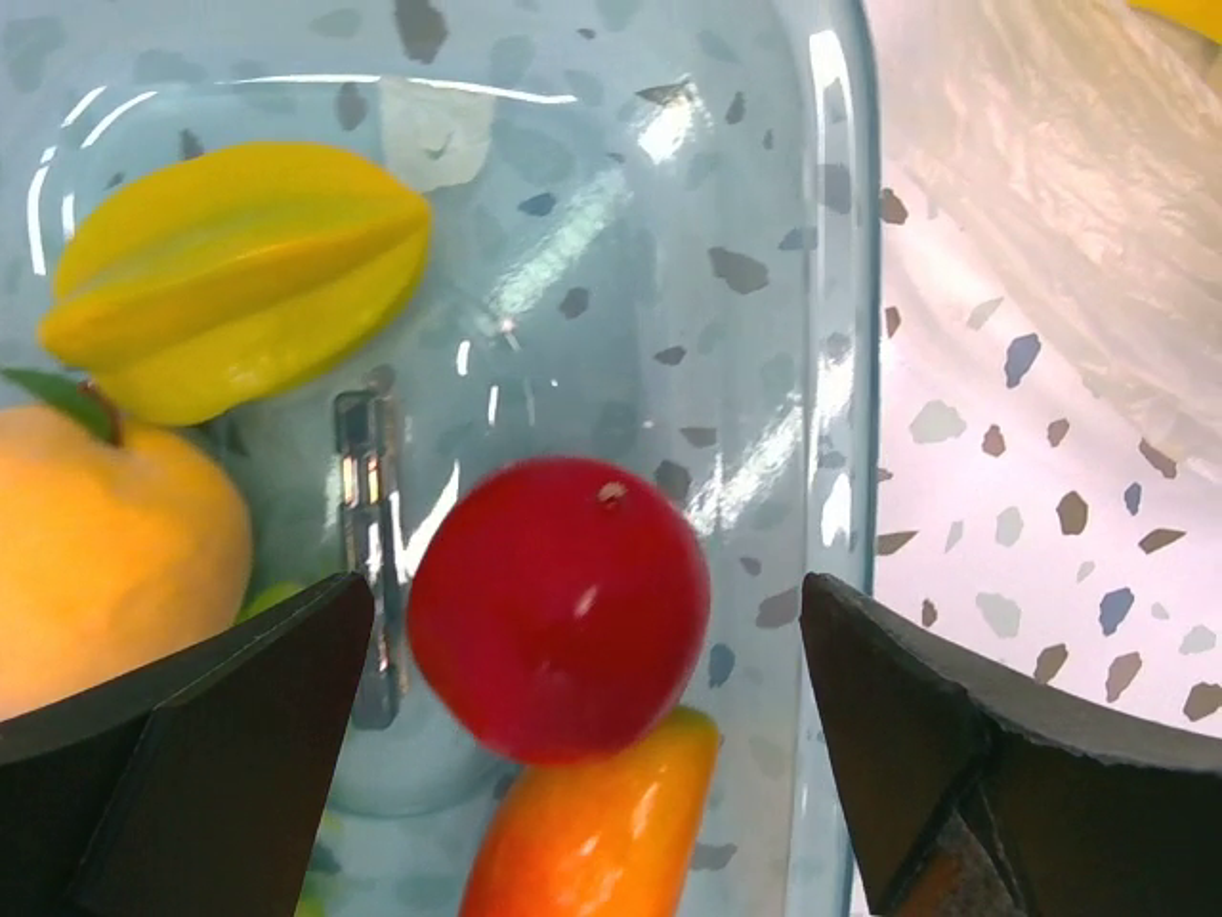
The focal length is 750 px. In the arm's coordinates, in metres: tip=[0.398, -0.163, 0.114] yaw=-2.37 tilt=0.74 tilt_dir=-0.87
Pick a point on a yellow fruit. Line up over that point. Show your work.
Yellow fruit: pixel (239, 268)
Where the gripper would land: (578, 555)
Gap right in the image: about -0.075 m
Gap up in the image: about 0.065 m
Image right, in the arm's axes = (cos(yaw), sin(yaw)) = (cos(-2.37), sin(-2.37)) = (-0.717, -0.697)
Image up, in the arm's axes = (-sin(yaw), cos(yaw)) = (0.697, -0.717)
Move = gap right * image right + gap up * image up = -0.075 * (-0.717, -0.697) + 0.065 * (0.697, -0.717) = (0.099, 0.006) m
New position = tip + move = (0.398, -0.163) + (0.099, 0.006) = (0.497, -0.157) m
Distance to move = sqrt(0.099^2 + 0.006^2) = 0.099 m
Lined up already (within 0.02 m)? 0.099 >= 0.02, so no
